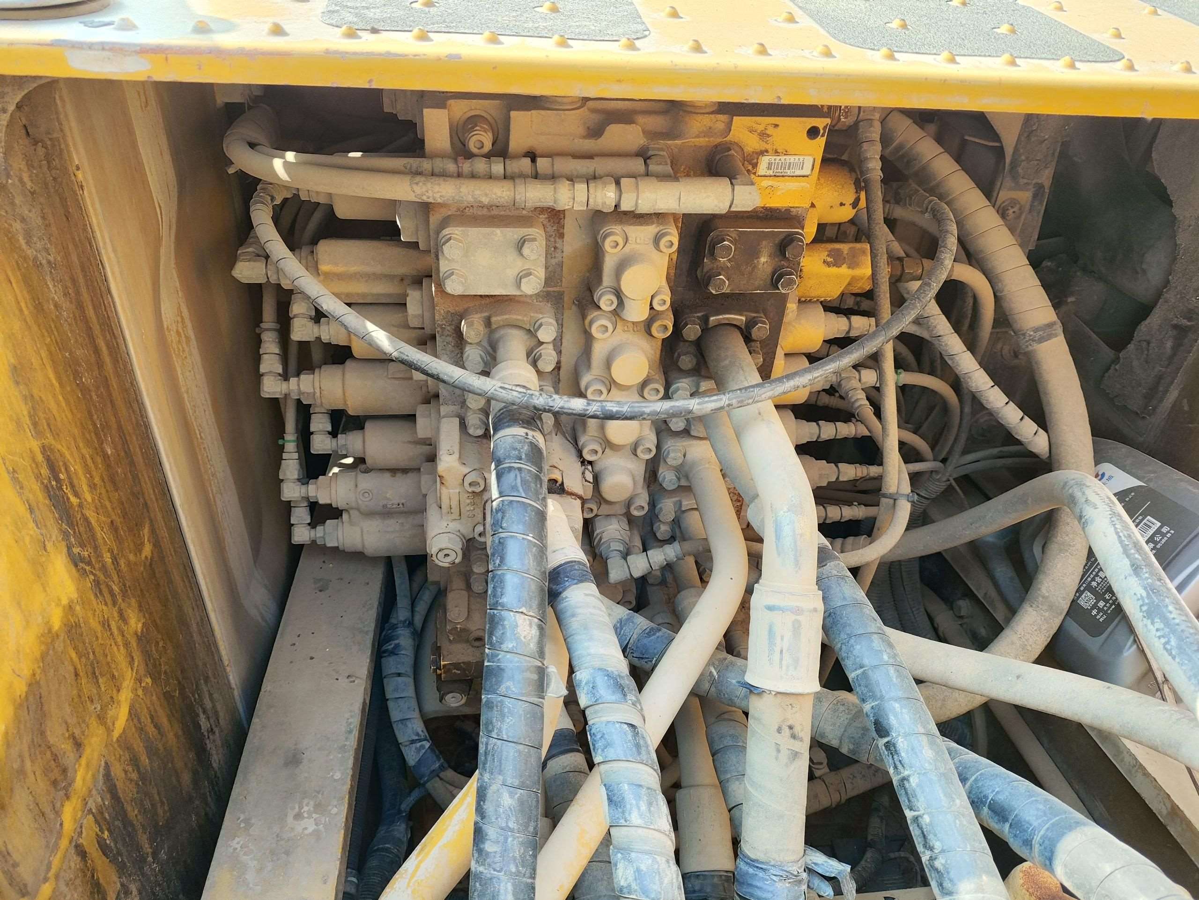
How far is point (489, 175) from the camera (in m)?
0.577
